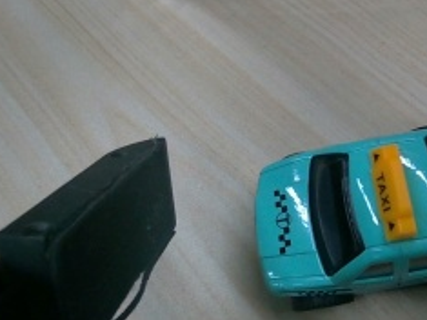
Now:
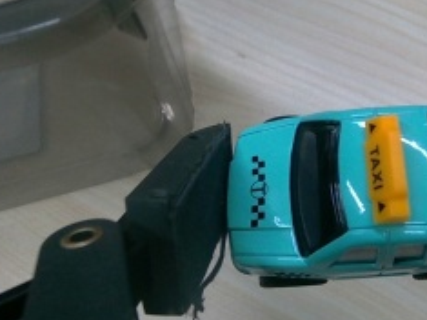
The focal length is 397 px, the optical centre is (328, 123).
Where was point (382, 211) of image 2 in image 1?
moved
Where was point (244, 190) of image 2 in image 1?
moved
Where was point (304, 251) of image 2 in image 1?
moved
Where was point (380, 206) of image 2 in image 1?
moved
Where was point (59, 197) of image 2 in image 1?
out of view
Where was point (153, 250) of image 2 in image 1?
on the gripper
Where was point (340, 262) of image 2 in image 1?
on the gripper
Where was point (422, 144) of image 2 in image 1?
moved
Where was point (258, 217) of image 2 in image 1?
moved
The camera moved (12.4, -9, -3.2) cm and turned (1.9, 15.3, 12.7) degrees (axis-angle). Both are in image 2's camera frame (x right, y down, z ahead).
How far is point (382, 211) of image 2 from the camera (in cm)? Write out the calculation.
Match in image 1: it moved, so can't triangulate
Estimated depth ≈ 7.1 cm
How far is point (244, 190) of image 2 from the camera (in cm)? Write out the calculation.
Match in image 1: it moved, so can't triangulate
Estimated depth ≈ 8.1 cm
